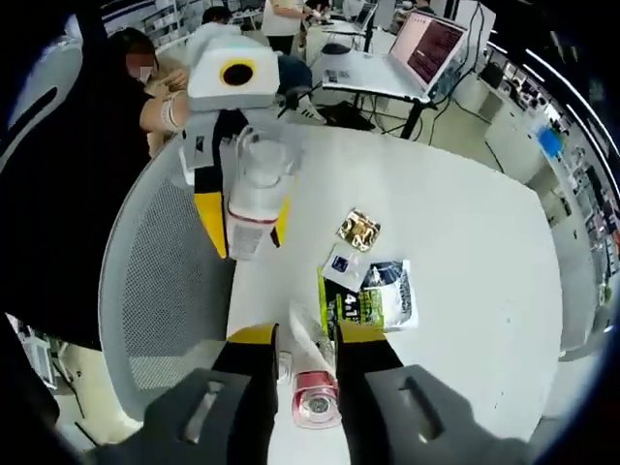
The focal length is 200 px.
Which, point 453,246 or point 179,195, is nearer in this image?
point 179,195

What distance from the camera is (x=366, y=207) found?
36.2cm

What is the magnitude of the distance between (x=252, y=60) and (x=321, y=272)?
0.921ft

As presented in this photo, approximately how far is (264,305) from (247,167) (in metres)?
0.246

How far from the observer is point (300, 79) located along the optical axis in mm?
1045

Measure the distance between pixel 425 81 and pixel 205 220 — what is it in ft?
1.718

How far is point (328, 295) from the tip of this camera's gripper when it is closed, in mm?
169

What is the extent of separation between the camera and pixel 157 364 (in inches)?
6.62

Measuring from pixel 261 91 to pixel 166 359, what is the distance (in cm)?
33.0

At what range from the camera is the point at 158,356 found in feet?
0.575

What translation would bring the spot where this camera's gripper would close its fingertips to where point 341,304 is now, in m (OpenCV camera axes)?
(0.037, 0.052, 0.157)

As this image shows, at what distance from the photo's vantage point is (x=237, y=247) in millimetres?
133

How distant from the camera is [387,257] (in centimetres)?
32.2

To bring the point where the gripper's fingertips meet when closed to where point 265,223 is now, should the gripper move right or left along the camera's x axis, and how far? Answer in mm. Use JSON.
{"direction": "left", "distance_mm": 34}

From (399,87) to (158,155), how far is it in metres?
0.509

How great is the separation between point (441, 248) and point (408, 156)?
0.784 feet

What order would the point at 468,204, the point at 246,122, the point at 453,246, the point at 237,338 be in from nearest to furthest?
the point at 237,338 < the point at 246,122 < the point at 453,246 < the point at 468,204

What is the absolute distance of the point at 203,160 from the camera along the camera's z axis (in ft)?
0.436

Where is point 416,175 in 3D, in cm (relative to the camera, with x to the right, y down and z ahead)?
(24.5, -12.7, 40.7)

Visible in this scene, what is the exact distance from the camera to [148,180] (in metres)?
0.200

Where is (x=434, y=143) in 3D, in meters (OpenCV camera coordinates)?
(1.220, -0.850, 1.574)

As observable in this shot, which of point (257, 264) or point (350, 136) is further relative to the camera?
point (350, 136)

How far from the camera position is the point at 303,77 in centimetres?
104.6

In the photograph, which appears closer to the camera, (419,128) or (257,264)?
(257,264)

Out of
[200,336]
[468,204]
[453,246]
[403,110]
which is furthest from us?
[403,110]

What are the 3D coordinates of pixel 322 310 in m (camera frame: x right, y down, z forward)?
(0.020, 0.115, 0.281)

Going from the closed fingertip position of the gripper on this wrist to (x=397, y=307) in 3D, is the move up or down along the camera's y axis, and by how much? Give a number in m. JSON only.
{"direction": "down", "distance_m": 0.064}
